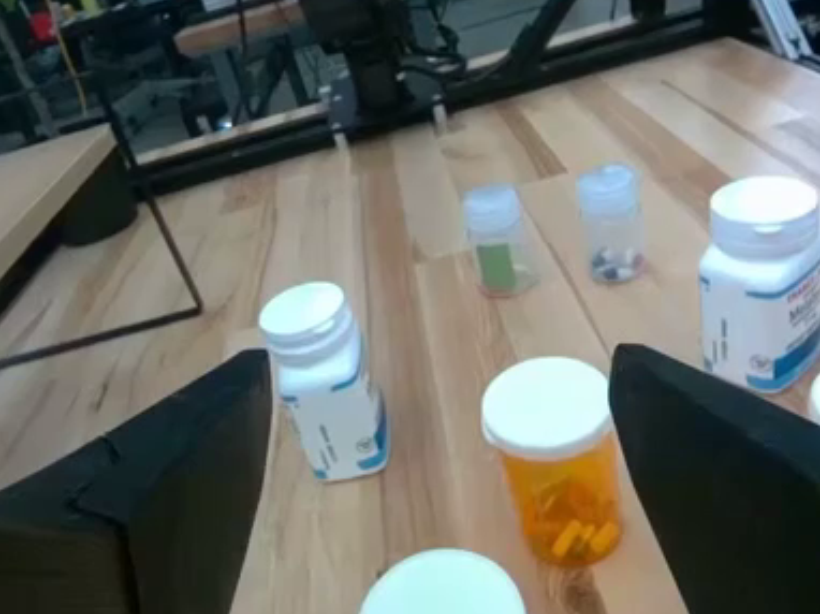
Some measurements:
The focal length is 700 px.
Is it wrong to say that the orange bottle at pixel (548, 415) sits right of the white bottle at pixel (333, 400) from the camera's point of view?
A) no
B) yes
A)
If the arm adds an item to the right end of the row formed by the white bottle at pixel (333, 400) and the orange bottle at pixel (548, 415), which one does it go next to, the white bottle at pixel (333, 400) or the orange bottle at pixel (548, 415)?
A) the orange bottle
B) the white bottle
A)
